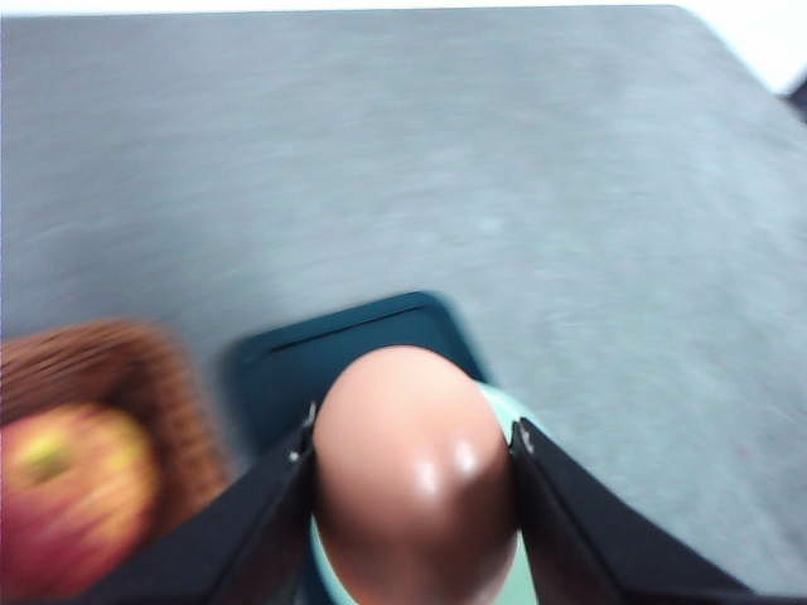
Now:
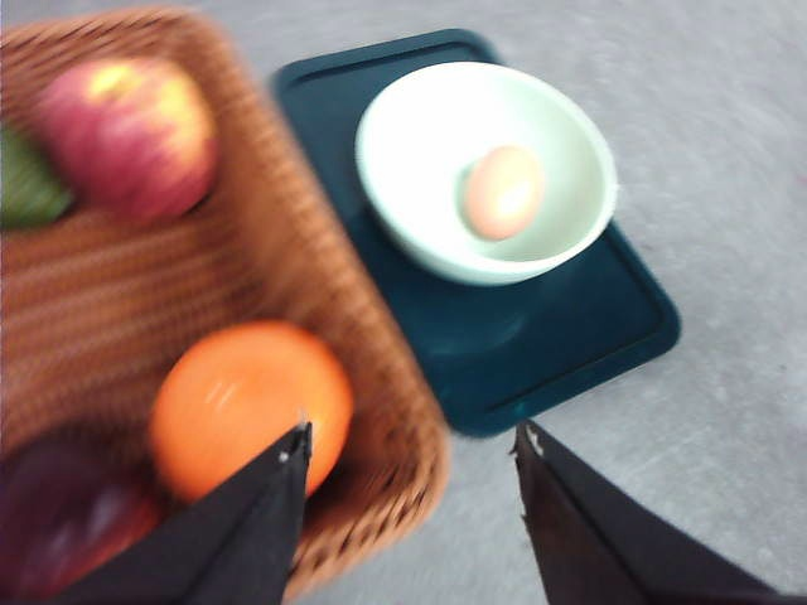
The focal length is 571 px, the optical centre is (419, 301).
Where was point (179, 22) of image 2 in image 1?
[127, 345]
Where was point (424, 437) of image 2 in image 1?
out of view
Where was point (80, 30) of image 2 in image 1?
[12, 363]
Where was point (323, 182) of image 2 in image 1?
hidden
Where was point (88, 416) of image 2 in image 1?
out of view
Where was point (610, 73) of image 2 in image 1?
[563, 333]
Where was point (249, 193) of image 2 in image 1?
hidden
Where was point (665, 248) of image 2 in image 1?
hidden
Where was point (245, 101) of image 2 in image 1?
[194, 452]
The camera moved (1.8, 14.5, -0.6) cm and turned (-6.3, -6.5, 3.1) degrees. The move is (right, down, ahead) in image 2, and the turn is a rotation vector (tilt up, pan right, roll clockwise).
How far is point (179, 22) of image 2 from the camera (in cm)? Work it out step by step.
In image 1: (127, 345)
Lens distortion: small
Corrected for the turn = (127, 345) rotated by (6.3, 6.5, -3.1) degrees = (206, 295)
Disparity in y = 295 - 22 = 273 px
Pixels from centre = 295 - 301 = -6 px
Depth = (focal length * move down - pixels from centre * move ahead) / disparity = (571 * 14.5 - (-6) * (-0.6)) / 273 = (8279.5 - 3.6) / 273 = 8275.9 / 273 = 30.3 cm
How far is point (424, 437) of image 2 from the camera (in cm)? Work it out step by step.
In image 1: out of view, so can't triangulate
Depth by eye: about 23.0 cm
